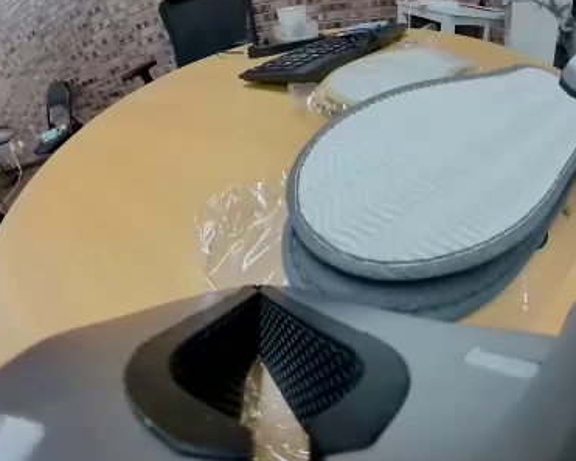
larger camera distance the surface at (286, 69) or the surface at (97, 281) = surface at (286, 69)
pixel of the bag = (238, 233)
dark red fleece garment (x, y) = No dark red fleece garment visible.
